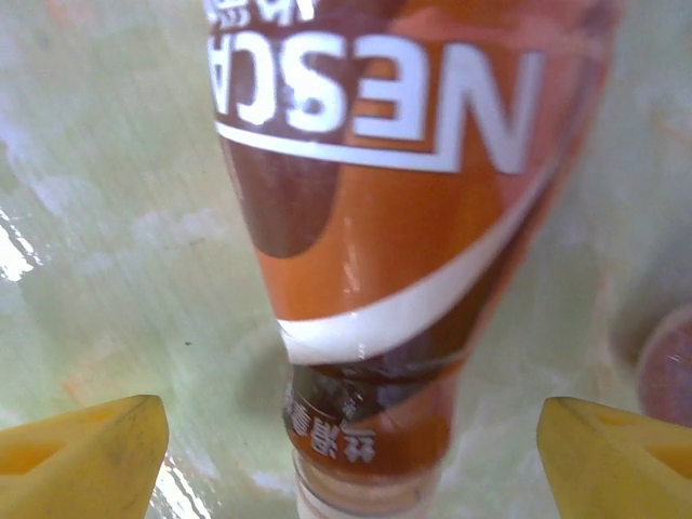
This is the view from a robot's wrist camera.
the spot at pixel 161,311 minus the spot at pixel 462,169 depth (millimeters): 47
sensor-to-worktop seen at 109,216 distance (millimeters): 86
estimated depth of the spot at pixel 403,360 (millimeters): 63
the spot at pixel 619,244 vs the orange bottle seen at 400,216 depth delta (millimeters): 81
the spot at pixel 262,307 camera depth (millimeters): 100
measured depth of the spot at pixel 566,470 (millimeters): 83
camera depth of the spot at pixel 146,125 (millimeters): 84
